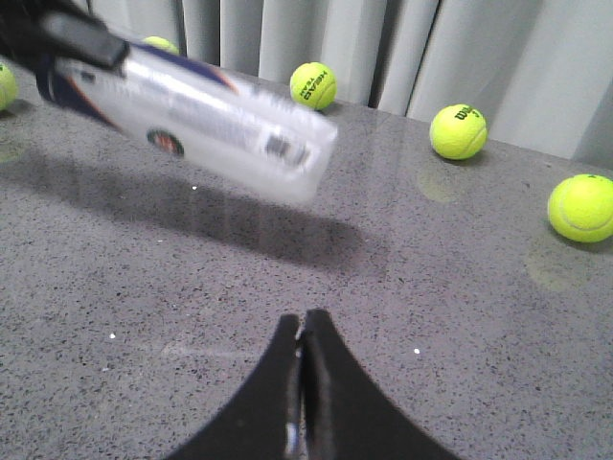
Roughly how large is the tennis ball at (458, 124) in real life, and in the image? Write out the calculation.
Physical span ~ 6.6 cm
Opposite edges: (458, 104), (458, 159)
Apparent span = 159 - 104 = 55 px
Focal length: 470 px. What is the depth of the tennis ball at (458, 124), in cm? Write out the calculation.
Distance = focal length * physical span / apparent span = 470 * 6.6 / 55 = 56.4 cm
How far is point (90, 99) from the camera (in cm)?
32.8
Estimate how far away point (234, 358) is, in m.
0.318
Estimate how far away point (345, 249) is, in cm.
42.8
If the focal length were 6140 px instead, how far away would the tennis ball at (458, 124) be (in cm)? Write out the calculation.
Distance = focal length * physical span / apparent span = 6140 * 6.6 / 55 = 736.8 cm
